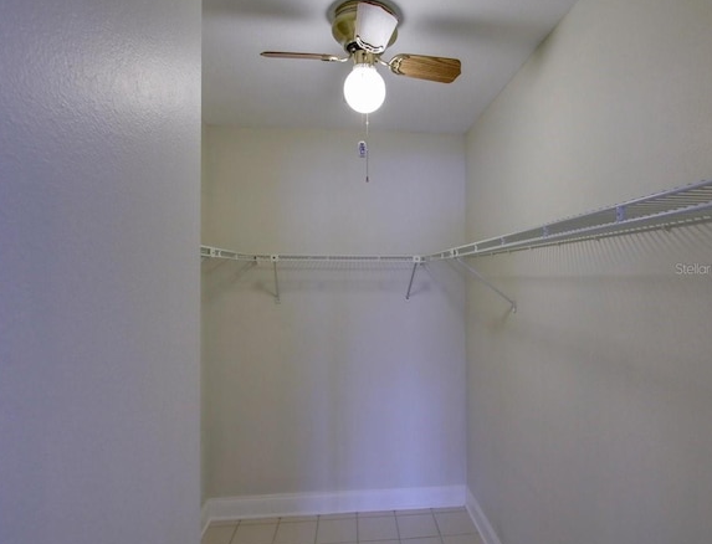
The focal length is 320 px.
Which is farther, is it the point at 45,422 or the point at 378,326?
the point at 378,326

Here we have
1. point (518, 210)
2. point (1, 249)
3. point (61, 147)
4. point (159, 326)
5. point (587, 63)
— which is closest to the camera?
point (1, 249)

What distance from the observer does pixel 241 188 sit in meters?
2.20

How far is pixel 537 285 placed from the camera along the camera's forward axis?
1499 millimetres

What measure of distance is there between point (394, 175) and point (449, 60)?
105cm

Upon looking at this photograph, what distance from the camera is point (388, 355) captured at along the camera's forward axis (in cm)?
232

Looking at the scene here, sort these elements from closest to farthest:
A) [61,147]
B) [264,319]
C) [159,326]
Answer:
[61,147] → [159,326] → [264,319]

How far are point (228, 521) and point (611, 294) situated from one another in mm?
2568

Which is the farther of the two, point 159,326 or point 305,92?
point 305,92

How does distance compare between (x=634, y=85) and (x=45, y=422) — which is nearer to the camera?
(x=45, y=422)

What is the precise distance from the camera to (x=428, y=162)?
2.37 meters

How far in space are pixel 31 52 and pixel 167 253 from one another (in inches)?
15.5

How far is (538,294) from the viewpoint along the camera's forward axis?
4.89 feet

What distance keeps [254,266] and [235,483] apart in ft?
4.92

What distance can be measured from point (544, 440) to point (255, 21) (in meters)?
2.20

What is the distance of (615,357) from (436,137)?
1.82 m

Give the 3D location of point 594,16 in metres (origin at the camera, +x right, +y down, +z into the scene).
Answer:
(0.85, -0.91, 1.18)

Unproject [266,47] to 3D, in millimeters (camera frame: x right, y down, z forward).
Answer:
(-426, -1059, 1474)

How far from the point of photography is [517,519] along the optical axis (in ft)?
5.51

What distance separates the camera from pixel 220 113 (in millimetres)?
2027

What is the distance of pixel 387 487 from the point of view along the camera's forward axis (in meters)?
2.29

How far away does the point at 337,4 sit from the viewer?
1242 mm

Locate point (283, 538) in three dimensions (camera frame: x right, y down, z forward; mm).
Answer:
(-460, 1673, 2013)
